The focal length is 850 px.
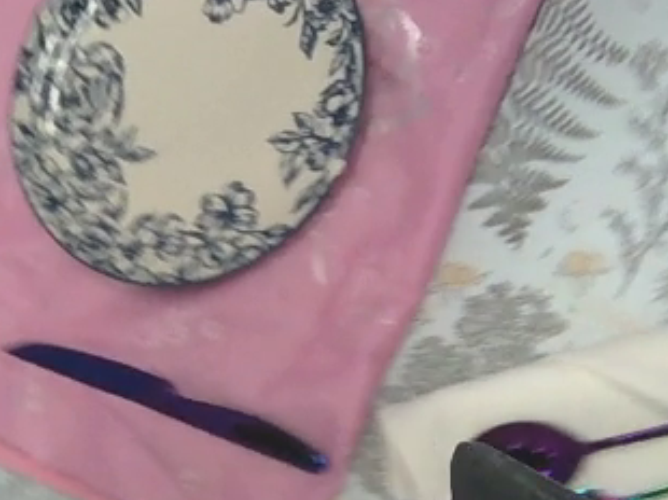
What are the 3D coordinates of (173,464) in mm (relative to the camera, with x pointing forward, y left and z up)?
(458, 89, -120)

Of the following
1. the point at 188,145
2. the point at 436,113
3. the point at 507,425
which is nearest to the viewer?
the point at 507,425

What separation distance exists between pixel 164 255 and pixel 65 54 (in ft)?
0.47

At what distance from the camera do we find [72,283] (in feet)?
1.62

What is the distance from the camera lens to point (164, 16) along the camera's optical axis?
499 millimetres

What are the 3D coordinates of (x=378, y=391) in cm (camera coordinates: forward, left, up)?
(44.1, -2.2, -7.3)

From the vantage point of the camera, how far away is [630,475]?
38.8 centimetres

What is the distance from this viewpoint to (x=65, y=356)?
489mm

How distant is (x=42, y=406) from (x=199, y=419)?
0.341 feet

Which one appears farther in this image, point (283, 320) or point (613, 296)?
point (283, 320)

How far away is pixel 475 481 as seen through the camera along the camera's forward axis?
0.449ft

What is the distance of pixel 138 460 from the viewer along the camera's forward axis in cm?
46.4

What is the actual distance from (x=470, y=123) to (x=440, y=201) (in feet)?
0.13

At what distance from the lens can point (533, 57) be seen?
452 millimetres

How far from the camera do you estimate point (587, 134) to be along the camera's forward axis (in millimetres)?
439

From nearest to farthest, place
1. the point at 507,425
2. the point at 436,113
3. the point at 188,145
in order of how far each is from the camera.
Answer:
1. the point at 507,425
2. the point at 436,113
3. the point at 188,145

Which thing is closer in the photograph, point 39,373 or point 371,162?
point 371,162

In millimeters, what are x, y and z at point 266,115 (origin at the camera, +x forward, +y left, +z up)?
(474, 38, 73)

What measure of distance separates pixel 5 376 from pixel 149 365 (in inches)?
3.94

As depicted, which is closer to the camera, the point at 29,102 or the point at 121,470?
the point at 121,470

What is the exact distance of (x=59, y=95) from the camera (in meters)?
0.51

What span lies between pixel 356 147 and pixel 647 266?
152 millimetres

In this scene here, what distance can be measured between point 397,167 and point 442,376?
109 mm
